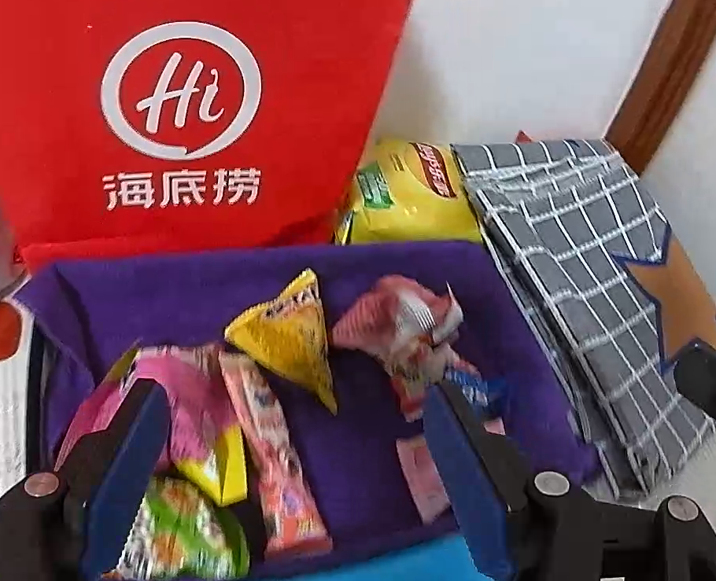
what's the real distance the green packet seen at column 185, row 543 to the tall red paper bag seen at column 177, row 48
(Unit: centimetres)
23.5 centimeters

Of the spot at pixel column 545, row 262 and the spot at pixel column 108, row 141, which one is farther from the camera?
the spot at pixel column 545, row 262

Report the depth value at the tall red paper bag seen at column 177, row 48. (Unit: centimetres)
19.8 centimeters

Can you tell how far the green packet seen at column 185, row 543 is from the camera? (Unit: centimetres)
19.2 centimeters

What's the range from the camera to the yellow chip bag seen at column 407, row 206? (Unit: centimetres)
38.7 centimeters

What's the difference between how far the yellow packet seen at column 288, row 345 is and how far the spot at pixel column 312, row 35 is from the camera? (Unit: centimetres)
6.4 centimeters

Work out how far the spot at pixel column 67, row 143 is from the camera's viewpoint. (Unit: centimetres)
21.5 centimeters

